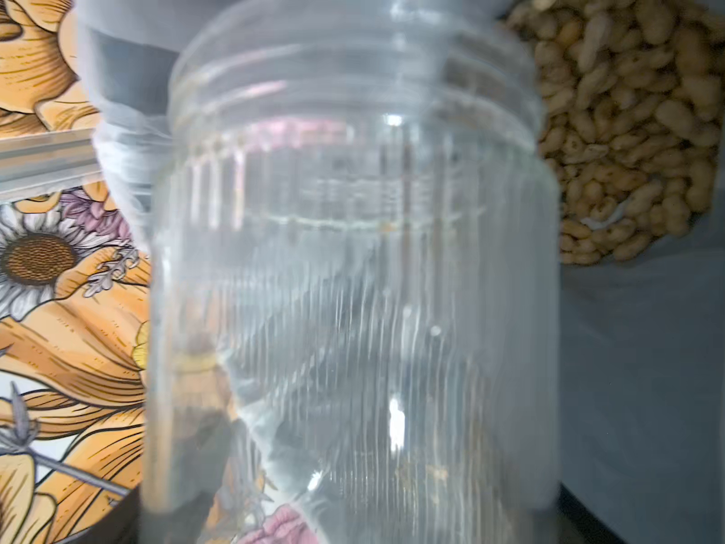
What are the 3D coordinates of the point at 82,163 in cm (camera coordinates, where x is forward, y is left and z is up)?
(31.9, 30.7, 11.1)

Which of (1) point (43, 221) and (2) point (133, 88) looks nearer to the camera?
(2) point (133, 88)

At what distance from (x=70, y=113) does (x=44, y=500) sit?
32.7 cm

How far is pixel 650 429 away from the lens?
130mm

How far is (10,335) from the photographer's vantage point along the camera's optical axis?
250 millimetres

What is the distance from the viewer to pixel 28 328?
0.844 ft

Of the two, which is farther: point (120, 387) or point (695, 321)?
point (120, 387)

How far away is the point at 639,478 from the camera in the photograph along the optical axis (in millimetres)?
120

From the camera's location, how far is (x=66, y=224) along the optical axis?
30.2 cm

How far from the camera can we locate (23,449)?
229 mm

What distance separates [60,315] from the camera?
27.2 cm

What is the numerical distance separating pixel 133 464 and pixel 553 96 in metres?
0.422

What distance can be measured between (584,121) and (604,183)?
4.5 centimetres

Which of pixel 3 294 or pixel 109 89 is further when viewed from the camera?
pixel 3 294

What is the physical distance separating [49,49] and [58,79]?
0.084 feet

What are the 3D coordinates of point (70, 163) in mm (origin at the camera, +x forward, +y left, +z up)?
(312, 314, 109)

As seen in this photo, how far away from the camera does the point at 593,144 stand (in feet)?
0.723

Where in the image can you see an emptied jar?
(349, 306)
